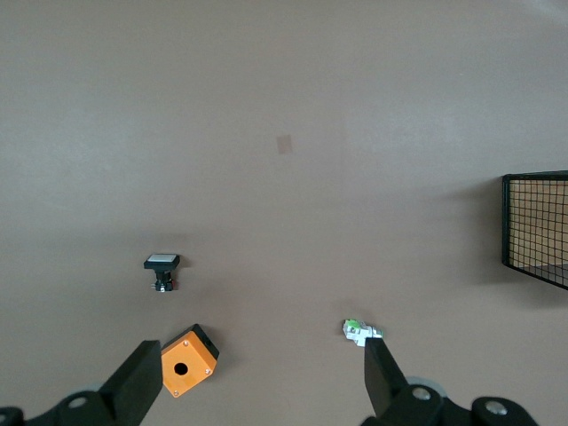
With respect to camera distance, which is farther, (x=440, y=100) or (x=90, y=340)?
(x=90, y=340)

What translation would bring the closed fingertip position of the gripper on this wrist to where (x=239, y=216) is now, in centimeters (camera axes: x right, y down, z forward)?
(-7.0, -6.4, 41.6)

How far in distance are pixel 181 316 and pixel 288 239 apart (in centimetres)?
23.3

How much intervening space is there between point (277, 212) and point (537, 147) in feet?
1.474

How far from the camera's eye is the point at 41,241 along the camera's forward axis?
0.583 m

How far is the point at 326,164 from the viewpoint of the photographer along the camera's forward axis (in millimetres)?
571

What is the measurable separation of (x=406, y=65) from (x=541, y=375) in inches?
23.82

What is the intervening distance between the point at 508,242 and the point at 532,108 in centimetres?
22.6

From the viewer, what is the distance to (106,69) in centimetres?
54.8

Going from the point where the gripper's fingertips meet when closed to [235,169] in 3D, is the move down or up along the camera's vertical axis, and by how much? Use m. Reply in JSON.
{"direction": "up", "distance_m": 0.140}

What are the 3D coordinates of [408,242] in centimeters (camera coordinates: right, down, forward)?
(20.9, 4.4, 59.0)

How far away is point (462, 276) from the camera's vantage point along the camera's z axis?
59.8cm

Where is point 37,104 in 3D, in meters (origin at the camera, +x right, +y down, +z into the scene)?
(-0.404, -0.183, 0.553)

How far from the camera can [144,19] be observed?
538mm

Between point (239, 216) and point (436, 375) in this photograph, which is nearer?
point (239, 216)

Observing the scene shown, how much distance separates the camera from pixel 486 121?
22.24 inches

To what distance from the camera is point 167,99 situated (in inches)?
21.85

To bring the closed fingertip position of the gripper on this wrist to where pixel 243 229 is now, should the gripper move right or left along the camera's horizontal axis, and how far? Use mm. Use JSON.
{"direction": "left", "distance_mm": 63}

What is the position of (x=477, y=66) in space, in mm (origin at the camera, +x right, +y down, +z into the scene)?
(310, -245, 554)

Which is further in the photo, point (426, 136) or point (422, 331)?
point (422, 331)

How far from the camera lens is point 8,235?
22.84 inches

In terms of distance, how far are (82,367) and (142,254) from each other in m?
0.241

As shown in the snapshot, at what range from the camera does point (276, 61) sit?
0.549 meters

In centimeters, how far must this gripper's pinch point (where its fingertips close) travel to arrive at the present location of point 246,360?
49.4

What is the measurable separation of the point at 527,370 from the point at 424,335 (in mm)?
204
